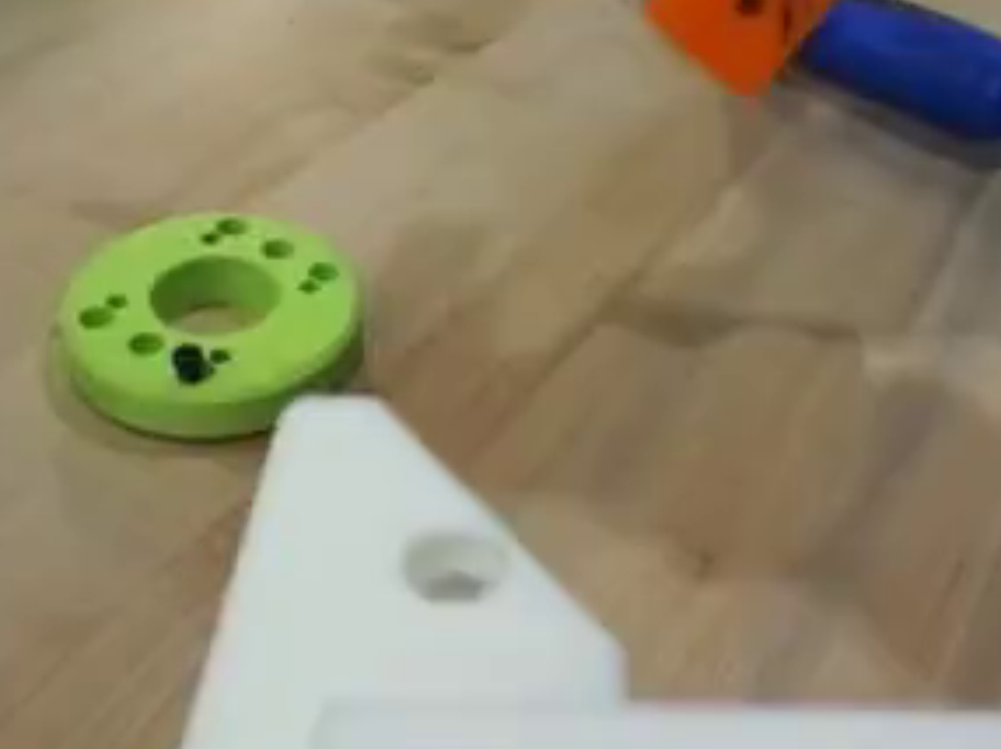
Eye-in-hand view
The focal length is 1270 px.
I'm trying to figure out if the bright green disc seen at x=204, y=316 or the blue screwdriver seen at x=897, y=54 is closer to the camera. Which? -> Going with the bright green disc.
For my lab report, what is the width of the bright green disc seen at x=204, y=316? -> Maybe 9cm.
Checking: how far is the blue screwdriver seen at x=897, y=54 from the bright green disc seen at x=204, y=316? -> approx 31cm
